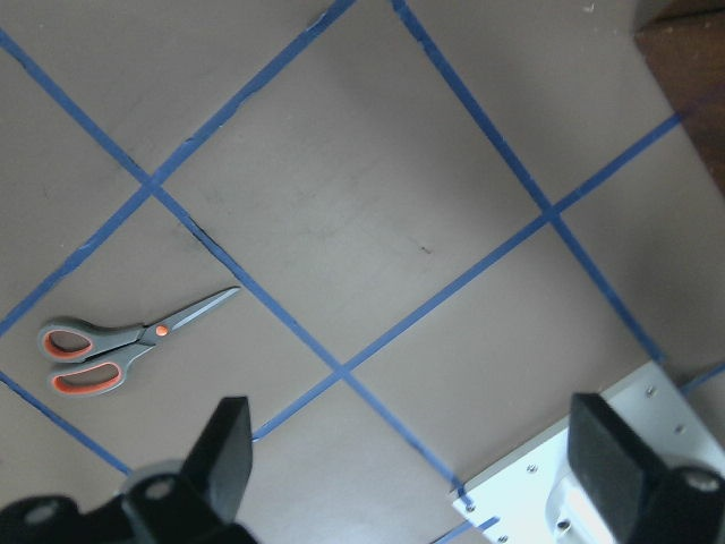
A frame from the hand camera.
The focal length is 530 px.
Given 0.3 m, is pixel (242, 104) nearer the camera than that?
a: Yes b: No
b: No

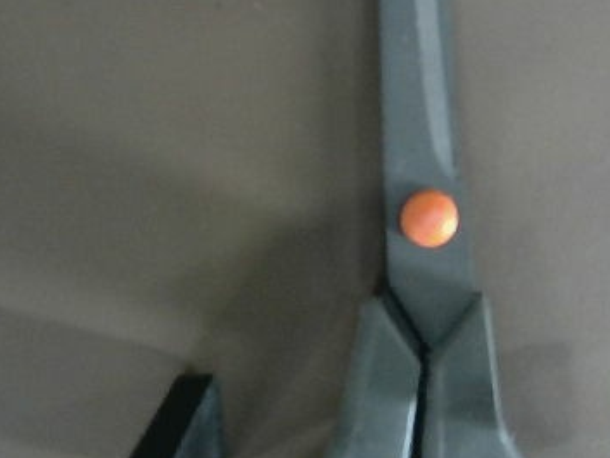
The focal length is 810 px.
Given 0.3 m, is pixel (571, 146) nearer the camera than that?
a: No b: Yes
b: Yes

